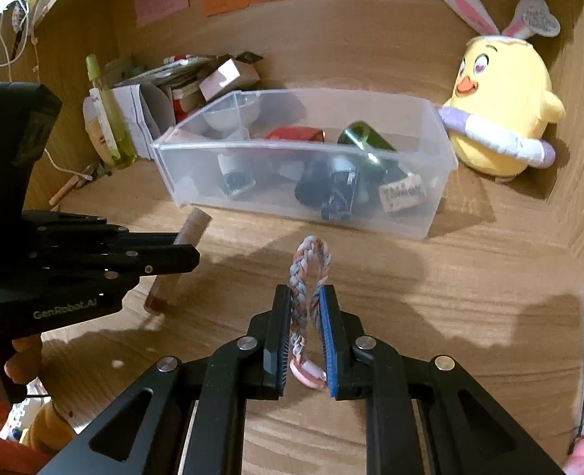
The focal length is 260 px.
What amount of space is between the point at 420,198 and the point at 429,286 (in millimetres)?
63

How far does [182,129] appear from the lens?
0.776 feet

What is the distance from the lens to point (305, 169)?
0.18 meters

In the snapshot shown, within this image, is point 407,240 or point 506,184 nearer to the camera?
point 407,240

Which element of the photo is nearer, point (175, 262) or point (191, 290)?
point (175, 262)

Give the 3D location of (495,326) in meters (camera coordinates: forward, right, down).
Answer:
(0.127, 0.138, 0.062)

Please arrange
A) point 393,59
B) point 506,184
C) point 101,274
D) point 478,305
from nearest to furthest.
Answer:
point 101,274 → point 478,305 → point 506,184 → point 393,59

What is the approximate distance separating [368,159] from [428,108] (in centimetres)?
15.1

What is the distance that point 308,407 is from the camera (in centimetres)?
11.8

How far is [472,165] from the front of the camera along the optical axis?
0.23 meters

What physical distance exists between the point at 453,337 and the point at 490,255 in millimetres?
88

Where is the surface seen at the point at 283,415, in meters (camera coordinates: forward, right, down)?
(0.116, -0.006, 0.097)

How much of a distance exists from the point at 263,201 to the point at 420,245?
13.8 cm

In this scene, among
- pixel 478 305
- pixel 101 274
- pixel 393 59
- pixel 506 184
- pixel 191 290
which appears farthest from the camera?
pixel 393 59

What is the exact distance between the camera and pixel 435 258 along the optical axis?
177mm

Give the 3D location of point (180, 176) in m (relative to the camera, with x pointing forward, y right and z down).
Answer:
(0.230, -0.109, -0.059)

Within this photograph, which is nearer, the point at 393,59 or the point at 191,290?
the point at 191,290

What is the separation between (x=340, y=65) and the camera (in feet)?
1.06

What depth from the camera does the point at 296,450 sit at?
0.331 feet

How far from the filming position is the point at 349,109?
277mm

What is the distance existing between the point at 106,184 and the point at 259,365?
1.401 ft

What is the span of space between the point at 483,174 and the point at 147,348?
0.38 m

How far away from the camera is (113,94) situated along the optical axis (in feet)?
0.97
